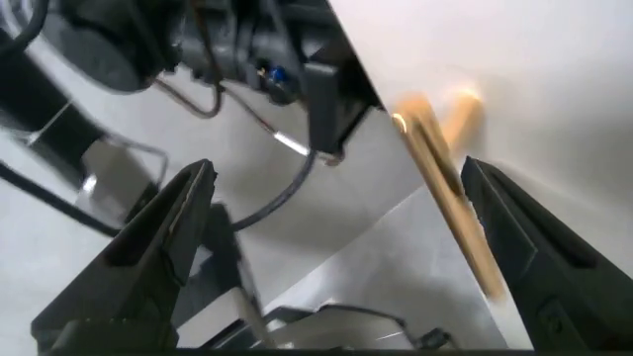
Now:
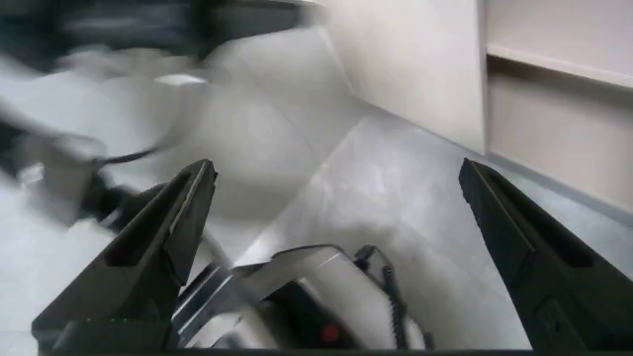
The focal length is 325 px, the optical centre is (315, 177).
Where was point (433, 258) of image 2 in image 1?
out of view
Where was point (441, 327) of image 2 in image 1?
out of view
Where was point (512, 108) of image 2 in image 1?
out of view
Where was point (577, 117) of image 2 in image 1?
out of view
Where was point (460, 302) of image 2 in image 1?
out of view
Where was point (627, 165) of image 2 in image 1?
out of view
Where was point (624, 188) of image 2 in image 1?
out of view
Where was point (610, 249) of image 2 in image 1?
out of view
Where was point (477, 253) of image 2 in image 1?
out of view
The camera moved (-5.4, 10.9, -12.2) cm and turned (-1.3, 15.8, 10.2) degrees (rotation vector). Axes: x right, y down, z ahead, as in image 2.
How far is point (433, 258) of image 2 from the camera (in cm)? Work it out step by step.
In image 1: out of view, so can't triangulate
Depth by eye ≈ 77.0 cm
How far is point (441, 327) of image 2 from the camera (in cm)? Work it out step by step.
In image 1: out of view, so can't triangulate
Depth by eye ≈ 69.6 cm
